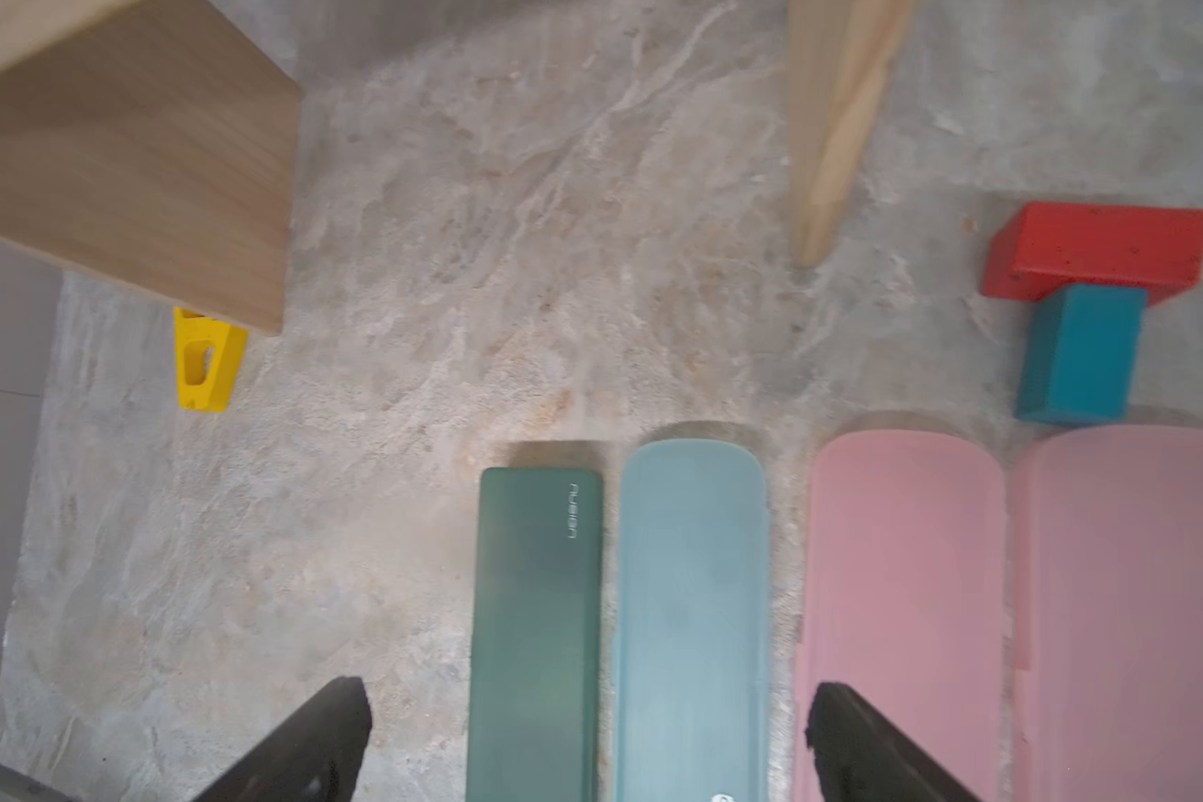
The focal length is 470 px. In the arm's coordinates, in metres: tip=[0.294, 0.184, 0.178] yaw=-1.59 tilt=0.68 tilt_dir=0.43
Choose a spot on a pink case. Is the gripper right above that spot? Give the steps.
Pink case: at (904, 553)
Spot straight below the gripper: (692, 579)
Gap right in the image: about 0.098 m
Gap up in the image: about 0.016 m
Image right, in the arm's axes = (cos(yaw), sin(yaw)) = (cos(-1.59), sin(-1.59)) = (-0.019, -1.000)
Image up, in the arm's axes = (-sin(yaw), cos(yaw)) = (1.000, -0.019)
Move = gap right * image right + gap up * image up = 0.098 * (-0.019, -1.000) + 0.016 * (1.000, -0.019) = (0.014, -0.098) m
Goal = tip + move = (0.294, 0.184) + (0.014, -0.098) = (0.308, 0.086) m
Distance to move = sqrt(0.014^2 + (-0.098)^2) = 0.099 m
Lined up (within 0.02 m)? 0.099 >= 0.02, so no
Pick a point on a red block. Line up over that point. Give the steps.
Red block: at (1061, 243)
Spot straight below the gripper: (692, 579)
Gap right in the image: about 0.154 m
Gap up in the image: about 0.137 m
Image right, in the arm's axes = (cos(yaw), sin(yaw)) = (cos(-1.59), sin(-1.59)) = (-0.019, -1.000)
Image up, in the arm's axes = (-sin(yaw), cos(yaw)) = (1.000, -0.019)
Move = gap right * image right + gap up * image up = 0.154 * (-0.019, -1.000) + 0.137 * (1.000, -0.019) = (0.134, -0.157) m
Goal = tip + move = (0.294, 0.184) + (0.134, -0.157) = (0.428, 0.027) m
Distance to move = sqrt(0.134^2 + (-0.157)^2) = 0.206 m
Lined up before the move (within 0.02 m)? 0.206 >= 0.02, so no
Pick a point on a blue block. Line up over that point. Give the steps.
Blue block: at (1089, 318)
Spot straight below the gripper: (692, 579)
Gap right in the image: about 0.163 m
Gap up in the image: about 0.108 m
Image right, in the arm's axes = (cos(yaw), sin(yaw)) = (cos(-1.59), sin(-1.59)) = (-0.019, -1.000)
Image up, in the arm's axes = (-sin(yaw), cos(yaw)) = (1.000, -0.019)
Move = gap right * image right + gap up * image up = 0.163 * (-0.019, -1.000) + 0.108 * (1.000, -0.019) = (0.105, -0.165) m
Goal = tip + move = (0.294, 0.184) + (0.105, -0.165) = (0.399, 0.019) m
Distance to move = sqrt(0.105^2 + (-0.165)^2) = 0.196 m
Lined up before the move (within 0.02 m)? 0.196 >= 0.02, so no
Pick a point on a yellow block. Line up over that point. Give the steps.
Yellow block: at (205, 376)
Spot straight below the gripper: (692, 579)
Gap right in the image: about -0.400 m
Gap up in the image: about 0.130 m
Image right, in the arm's axes = (cos(yaw), sin(yaw)) = (cos(-1.59), sin(-1.59)) = (-0.019, -1.000)
Image up, in the arm's axes = (-sin(yaw), cos(yaw)) = (1.000, -0.019)
Move = gap right * image right + gap up * image up = -0.400 * (-0.019, -1.000) + 0.130 * (1.000, -0.019) = (0.138, 0.398) m
Goal = tip + move = (0.294, 0.184) + (0.138, 0.398) = (0.432, 0.582) m
Distance to move = sqrt(0.138^2 + 0.398^2) = 0.421 m
Lined up before the move (within 0.02 m)? 0.421 >= 0.02, so no
